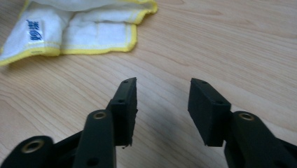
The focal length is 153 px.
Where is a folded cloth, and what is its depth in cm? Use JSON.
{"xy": [79, 31], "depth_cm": 17.8}
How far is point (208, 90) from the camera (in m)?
0.081
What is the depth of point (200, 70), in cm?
14.6
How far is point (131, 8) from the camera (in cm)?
17.8
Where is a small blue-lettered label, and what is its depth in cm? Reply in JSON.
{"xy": [34, 30], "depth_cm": 14.4}
